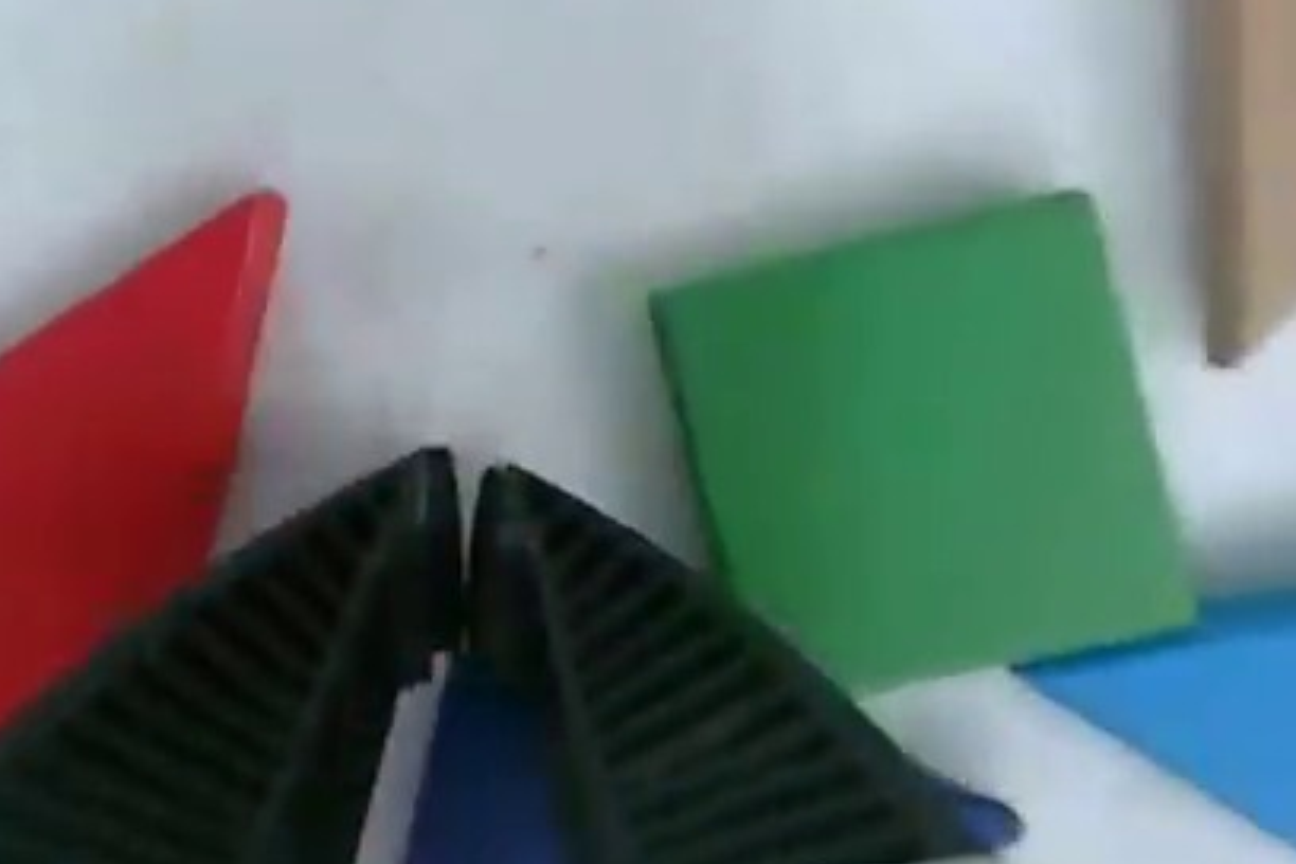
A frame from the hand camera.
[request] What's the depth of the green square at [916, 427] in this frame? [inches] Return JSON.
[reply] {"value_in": 5.0}
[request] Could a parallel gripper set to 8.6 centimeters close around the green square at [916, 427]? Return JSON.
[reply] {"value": true}
